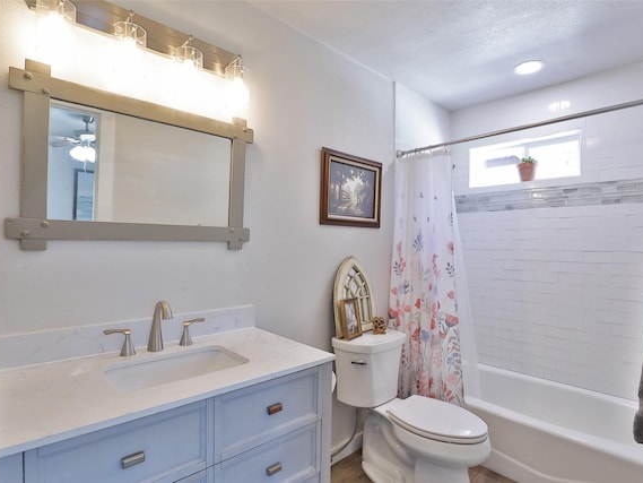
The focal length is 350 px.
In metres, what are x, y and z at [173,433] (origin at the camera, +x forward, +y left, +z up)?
(0.97, 0.40, -0.52)

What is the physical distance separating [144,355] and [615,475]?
6.99ft

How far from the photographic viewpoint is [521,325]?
256 centimetres

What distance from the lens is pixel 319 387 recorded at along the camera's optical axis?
1.30 m

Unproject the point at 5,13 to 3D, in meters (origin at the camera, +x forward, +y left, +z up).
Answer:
(1.15, 1.00, 0.72)

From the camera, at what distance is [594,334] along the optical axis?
223 centimetres

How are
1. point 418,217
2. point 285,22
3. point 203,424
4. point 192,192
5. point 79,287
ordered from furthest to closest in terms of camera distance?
1. point 418,217
2. point 285,22
3. point 192,192
4. point 79,287
5. point 203,424

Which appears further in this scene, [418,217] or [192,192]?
[418,217]

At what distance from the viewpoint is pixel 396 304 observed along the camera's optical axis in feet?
7.82

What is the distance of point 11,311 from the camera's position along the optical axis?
1153 mm

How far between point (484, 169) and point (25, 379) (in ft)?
10.0

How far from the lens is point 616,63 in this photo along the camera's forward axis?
2.12m

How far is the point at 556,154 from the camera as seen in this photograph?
8.27ft

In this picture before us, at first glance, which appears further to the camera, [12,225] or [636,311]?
[636,311]

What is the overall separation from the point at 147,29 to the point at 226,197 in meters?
0.70

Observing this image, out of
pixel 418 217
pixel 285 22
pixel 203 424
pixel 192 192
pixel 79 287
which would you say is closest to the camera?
pixel 203 424

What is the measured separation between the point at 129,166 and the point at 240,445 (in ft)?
3.49

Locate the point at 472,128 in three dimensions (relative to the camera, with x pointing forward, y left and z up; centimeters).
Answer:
(287, -126, 94)

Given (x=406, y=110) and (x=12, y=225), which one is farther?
(x=406, y=110)

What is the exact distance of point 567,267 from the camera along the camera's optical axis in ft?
7.73

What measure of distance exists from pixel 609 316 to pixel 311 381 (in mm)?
2080

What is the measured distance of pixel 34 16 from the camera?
1.19 m

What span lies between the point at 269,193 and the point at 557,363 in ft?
7.46
